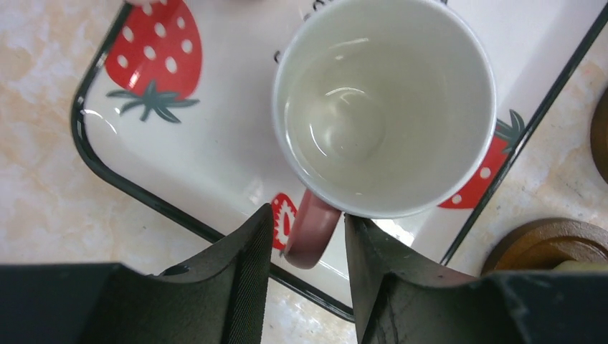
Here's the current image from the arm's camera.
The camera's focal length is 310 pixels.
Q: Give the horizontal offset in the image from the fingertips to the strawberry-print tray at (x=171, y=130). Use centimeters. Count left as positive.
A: 9.5
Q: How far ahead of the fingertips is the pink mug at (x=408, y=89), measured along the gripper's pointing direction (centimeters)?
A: 3.6
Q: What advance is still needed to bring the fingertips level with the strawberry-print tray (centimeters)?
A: 7.7
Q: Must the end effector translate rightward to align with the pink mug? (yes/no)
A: Yes.
